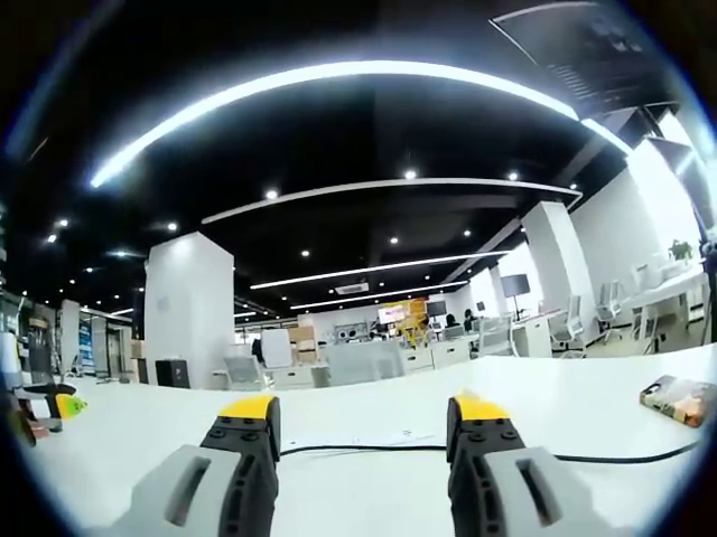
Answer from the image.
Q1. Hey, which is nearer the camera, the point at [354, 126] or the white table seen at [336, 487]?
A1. white table seen at [336, 487]

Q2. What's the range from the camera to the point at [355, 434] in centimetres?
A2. 37

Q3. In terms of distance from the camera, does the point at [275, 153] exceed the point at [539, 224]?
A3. nope

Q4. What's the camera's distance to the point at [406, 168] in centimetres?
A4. 266

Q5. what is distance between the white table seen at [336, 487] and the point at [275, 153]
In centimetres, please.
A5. 271

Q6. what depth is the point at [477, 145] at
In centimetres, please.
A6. 226

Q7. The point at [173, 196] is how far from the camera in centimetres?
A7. 216

